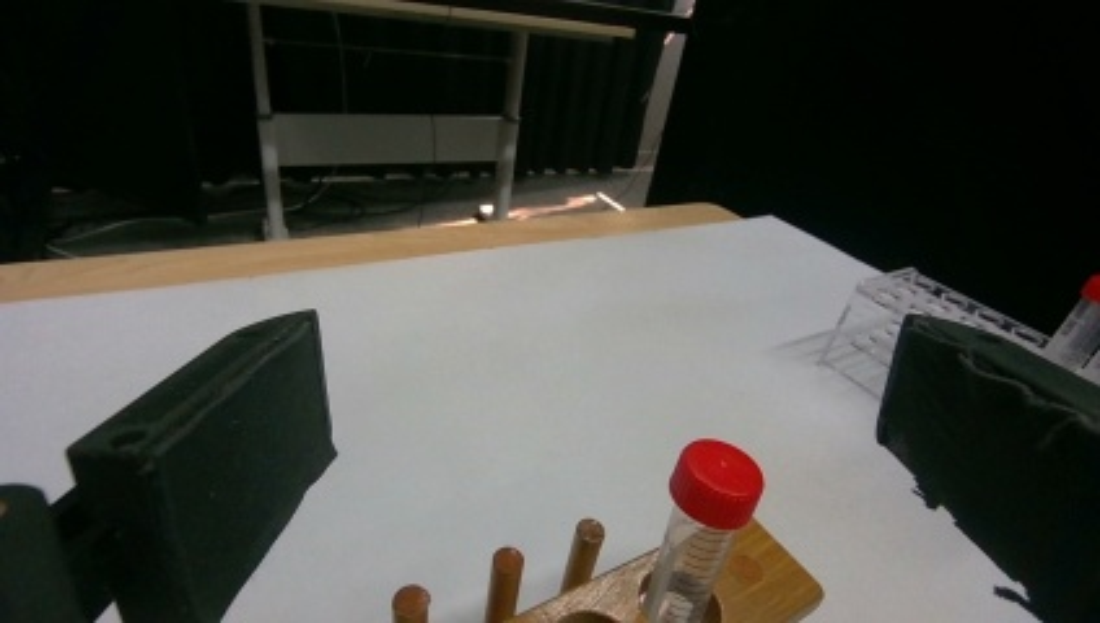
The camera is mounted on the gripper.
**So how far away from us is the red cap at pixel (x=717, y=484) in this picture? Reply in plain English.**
Around 13.2 cm.

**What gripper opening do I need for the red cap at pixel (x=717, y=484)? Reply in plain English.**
Probably around 1.9 cm.

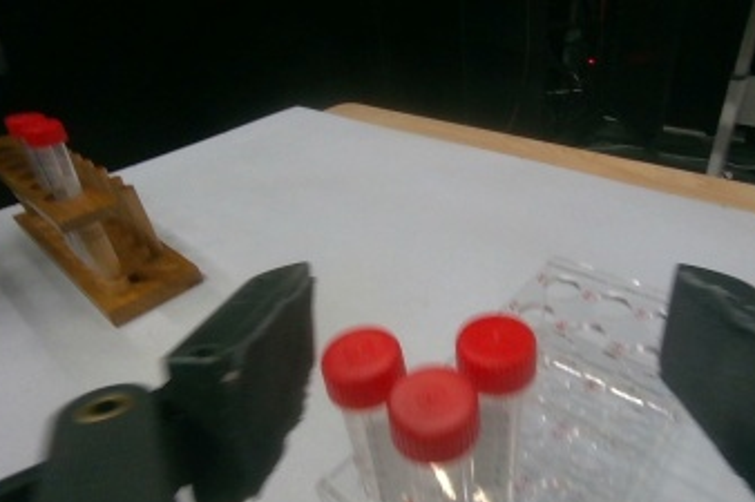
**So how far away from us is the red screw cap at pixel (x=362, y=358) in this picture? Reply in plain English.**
Around 12.2 cm.

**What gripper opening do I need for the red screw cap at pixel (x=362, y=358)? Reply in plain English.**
Probably around 2.0 cm.

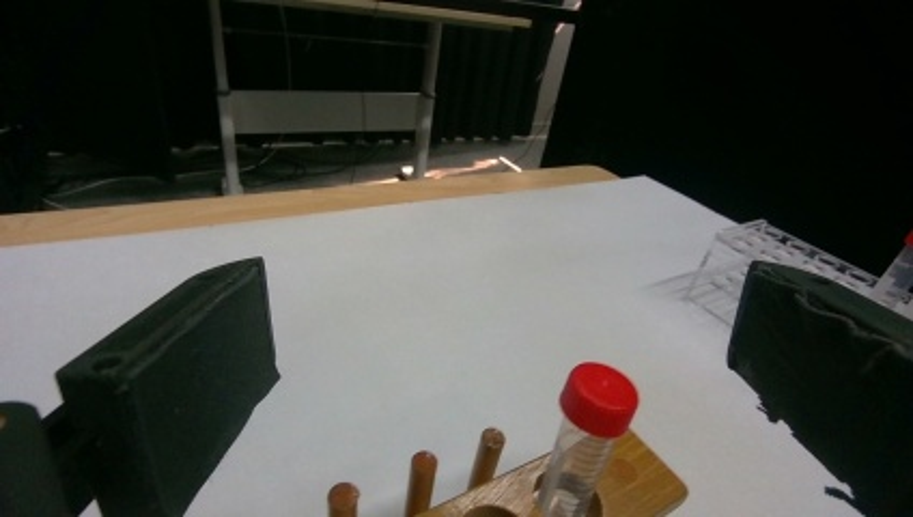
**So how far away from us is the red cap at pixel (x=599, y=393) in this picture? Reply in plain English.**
Around 13.3 cm.

